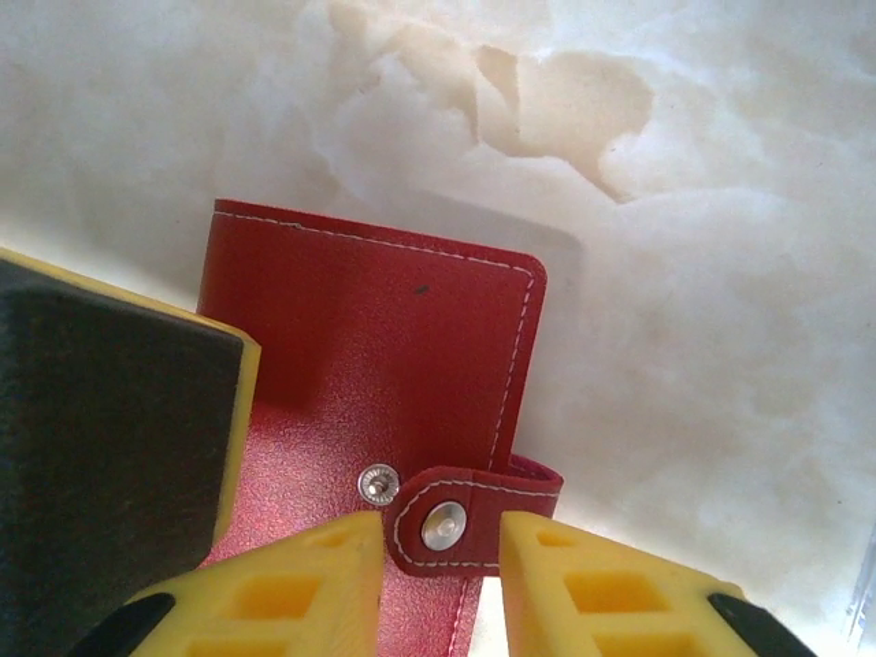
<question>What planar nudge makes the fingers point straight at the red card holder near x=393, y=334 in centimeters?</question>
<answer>1.0 cm left; 2.5 cm up</answer>
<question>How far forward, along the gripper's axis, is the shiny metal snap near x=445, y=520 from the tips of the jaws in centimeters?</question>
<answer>0.9 cm</answer>
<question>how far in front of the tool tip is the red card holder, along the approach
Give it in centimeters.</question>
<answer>3.0 cm</answer>
